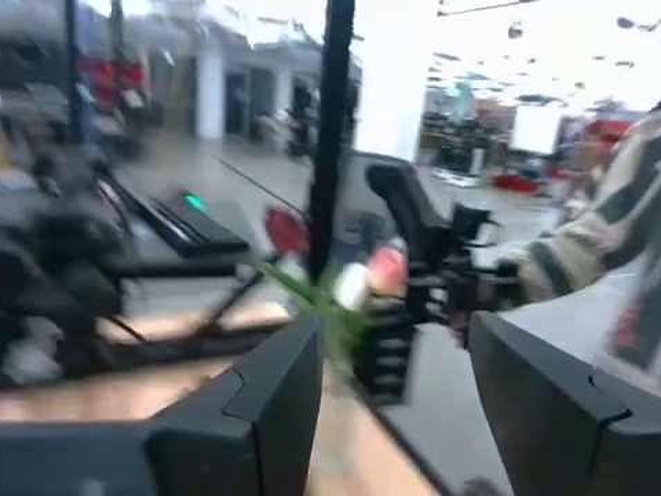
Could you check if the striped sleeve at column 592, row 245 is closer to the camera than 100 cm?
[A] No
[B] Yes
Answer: B
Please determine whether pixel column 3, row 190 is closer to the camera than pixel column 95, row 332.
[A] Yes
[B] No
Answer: B
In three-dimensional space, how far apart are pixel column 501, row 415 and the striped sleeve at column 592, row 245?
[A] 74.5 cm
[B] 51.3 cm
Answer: A
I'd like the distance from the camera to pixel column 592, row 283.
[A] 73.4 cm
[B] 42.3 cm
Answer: A
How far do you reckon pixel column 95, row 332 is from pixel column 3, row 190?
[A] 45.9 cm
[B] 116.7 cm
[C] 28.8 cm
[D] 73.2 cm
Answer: D
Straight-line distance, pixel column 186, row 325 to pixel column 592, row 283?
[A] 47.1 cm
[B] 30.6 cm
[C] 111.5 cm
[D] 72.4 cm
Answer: D
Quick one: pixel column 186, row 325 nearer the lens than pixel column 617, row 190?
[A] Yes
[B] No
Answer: B
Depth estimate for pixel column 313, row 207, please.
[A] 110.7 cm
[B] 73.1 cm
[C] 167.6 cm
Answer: B
